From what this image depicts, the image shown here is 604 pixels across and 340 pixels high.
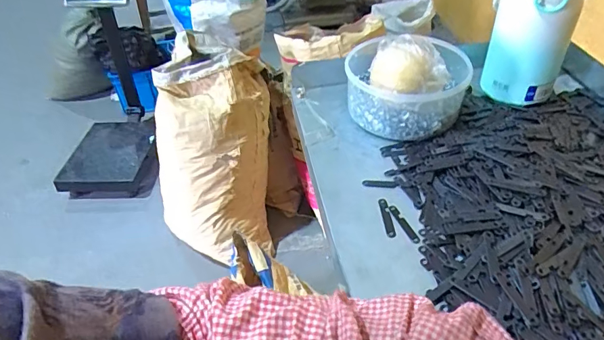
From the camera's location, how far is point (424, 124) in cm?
54.0

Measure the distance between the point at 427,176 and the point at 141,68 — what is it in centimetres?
167.7

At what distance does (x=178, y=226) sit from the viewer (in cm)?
145.0

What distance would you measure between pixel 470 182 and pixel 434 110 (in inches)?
4.08

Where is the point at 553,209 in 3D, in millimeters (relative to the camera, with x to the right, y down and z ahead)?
(236, 37, 428)

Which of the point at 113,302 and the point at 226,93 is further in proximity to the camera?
the point at 226,93

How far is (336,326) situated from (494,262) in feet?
0.570

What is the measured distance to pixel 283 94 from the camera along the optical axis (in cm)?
152.0

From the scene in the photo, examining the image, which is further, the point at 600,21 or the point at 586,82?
the point at 600,21

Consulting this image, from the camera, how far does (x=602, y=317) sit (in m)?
0.341

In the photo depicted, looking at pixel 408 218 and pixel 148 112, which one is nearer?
pixel 408 218

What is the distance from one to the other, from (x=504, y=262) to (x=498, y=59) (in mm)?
308

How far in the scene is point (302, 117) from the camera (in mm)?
622

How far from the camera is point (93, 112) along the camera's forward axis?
2227 millimetres

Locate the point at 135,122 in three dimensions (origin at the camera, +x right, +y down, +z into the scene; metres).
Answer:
(-0.721, -0.208, 1.991)

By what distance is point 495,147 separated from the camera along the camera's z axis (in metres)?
0.508

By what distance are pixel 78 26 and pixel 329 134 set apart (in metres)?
1.830

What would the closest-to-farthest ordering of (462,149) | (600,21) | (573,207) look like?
1. (573,207)
2. (462,149)
3. (600,21)

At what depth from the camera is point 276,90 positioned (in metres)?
1.518

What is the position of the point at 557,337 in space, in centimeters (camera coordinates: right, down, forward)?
(18.7, 12.2, 33.2)

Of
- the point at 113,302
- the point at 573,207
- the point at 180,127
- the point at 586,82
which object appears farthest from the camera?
the point at 180,127

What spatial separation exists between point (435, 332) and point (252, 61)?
1.202 metres

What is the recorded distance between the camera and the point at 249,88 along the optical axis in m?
1.284
